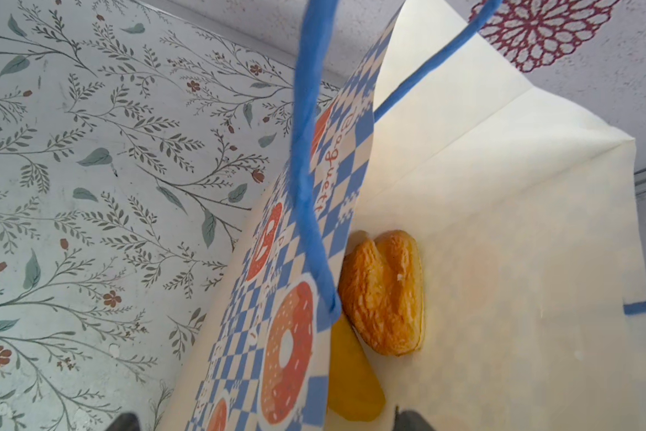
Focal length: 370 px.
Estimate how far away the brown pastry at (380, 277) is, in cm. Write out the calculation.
Real span: about 10.1 cm
Edge pixels: (378, 236), (384, 354)
Span in the image = sqrt((384 - 378)^2 + (354 - 236)^2) = 118 px
Depth = focal length * real span / span in the image = 370 * 10.1 / 118 = 31.7 cm
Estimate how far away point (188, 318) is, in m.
0.36
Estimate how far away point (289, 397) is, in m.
0.12
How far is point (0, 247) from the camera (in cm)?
31.8
